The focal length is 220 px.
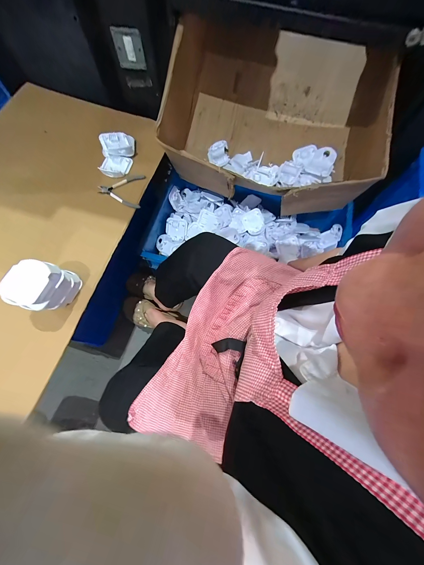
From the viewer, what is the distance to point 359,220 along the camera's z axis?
0.849 m

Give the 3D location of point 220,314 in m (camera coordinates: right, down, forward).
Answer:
(0.020, 0.078, 0.535)

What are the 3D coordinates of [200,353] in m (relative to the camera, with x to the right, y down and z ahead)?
(-0.026, 0.165, 0.501)

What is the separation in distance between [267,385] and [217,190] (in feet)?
2.524

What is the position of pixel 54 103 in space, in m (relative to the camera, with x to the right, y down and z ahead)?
(-0.504, -0.573, 0.694)

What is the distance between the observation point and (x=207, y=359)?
488 mm

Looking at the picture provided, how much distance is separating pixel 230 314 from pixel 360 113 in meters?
0.918

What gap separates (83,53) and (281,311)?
97.3 cm

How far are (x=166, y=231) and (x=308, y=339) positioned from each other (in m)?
0.758

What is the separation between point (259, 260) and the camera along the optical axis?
55.3cm

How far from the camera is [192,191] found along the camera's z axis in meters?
1.026

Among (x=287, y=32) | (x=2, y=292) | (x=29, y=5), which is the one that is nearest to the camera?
(x=2, y=292)

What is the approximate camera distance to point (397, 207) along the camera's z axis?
0.873 feet

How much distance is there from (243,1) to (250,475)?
79.8cm

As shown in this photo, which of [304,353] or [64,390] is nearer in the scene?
[304,353]

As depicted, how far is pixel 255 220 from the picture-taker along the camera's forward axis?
0.926 metres

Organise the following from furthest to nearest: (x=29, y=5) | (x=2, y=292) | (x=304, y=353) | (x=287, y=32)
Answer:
(x=29, y=5) > (x=287, y=32) > (x=2, y=292) > (x=304, y=353)

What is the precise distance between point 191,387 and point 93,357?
0.562 m

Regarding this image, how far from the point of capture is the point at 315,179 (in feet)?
2.647

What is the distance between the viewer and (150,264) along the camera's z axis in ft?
2.839

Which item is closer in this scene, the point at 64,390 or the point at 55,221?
the point at 55,221

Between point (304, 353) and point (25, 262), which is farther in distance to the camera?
point (25, 262)

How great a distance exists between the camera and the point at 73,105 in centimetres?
71.0
